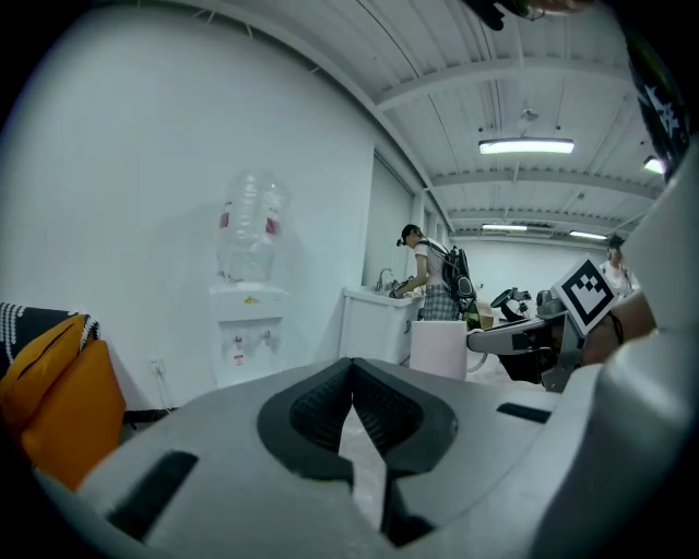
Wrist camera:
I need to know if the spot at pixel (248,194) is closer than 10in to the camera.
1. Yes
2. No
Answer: 2.
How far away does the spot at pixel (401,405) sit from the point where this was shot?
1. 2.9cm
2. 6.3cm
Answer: 2.
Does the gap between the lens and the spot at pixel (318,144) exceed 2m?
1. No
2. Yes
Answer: 1.
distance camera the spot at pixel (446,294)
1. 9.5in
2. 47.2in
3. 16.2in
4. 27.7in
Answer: 2.
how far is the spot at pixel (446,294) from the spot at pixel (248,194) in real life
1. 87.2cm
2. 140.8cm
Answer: 2.
